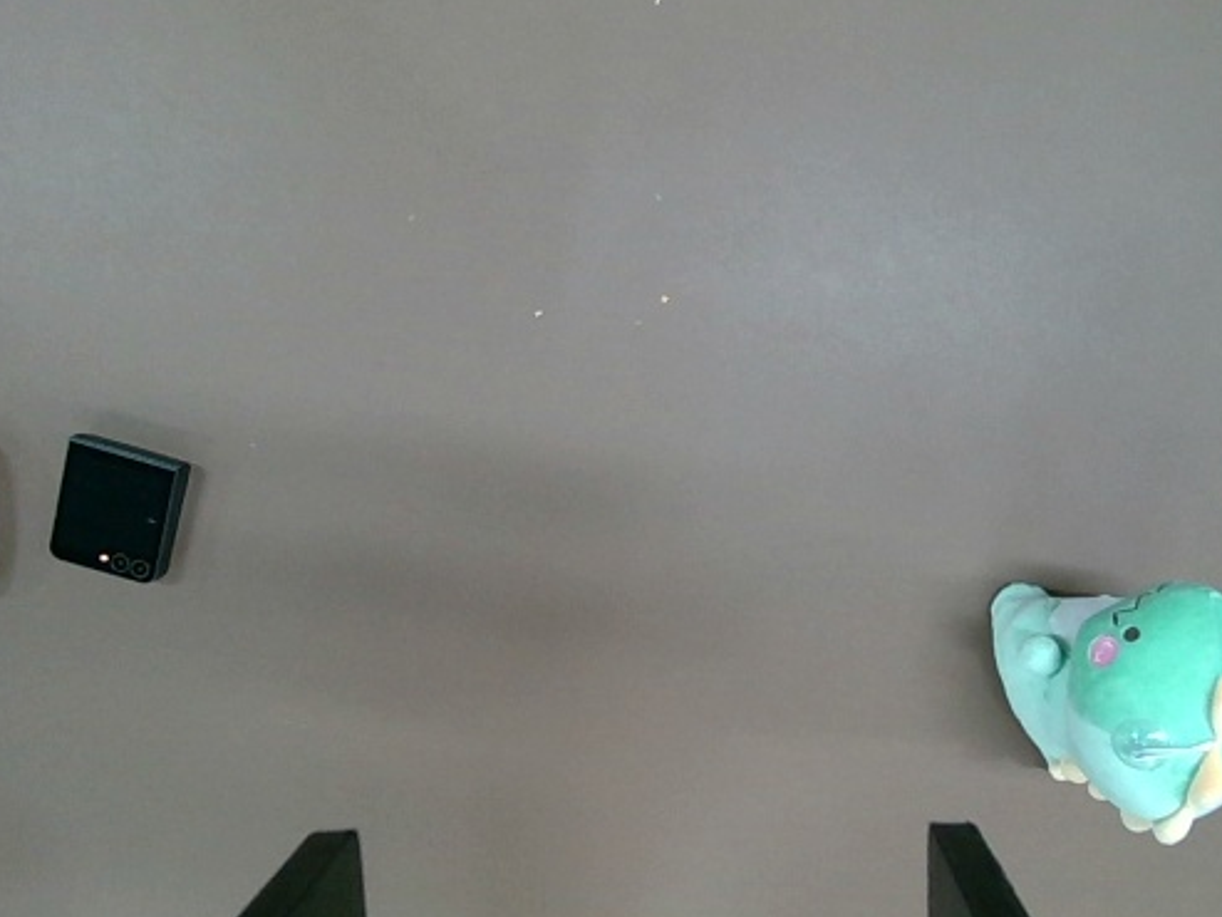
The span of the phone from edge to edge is 3.0 inches.
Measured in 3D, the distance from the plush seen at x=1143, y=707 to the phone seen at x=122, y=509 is 24.4 inches.
